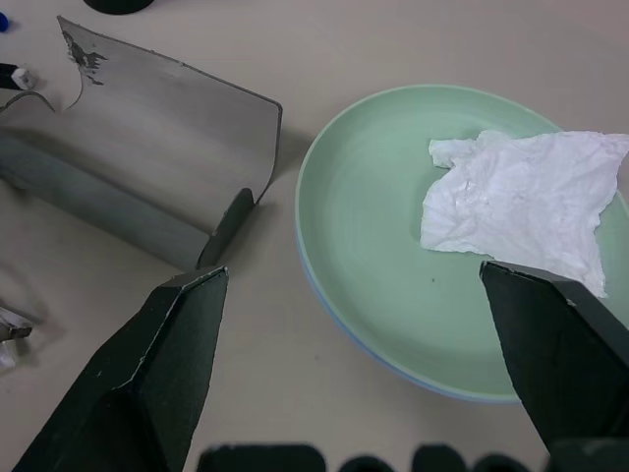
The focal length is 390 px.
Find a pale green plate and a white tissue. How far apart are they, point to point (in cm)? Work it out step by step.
Pale green plate: pixel (411, 302), depth: about 20.6 cm
White tissue: pixel (523, 202), depth: about 22.4 cm
Gap in the image plane: about 8.9 cm
Depth gap = 22.4 - 20.6 = 1.8 cm
Straight-line distance = sqrt(gap in the image plane^2 + depth gap^2) = sqrt(8.9^2 + 1.8^2) = 9.1 cm
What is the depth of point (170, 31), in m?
0.295
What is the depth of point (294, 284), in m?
0.209
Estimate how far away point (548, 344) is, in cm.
7.3
